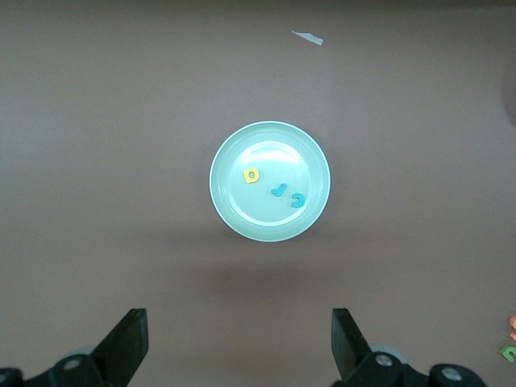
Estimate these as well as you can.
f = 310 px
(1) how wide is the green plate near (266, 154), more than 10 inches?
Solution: no
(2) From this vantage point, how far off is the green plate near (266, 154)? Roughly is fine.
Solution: Maybe 0.53 meters.
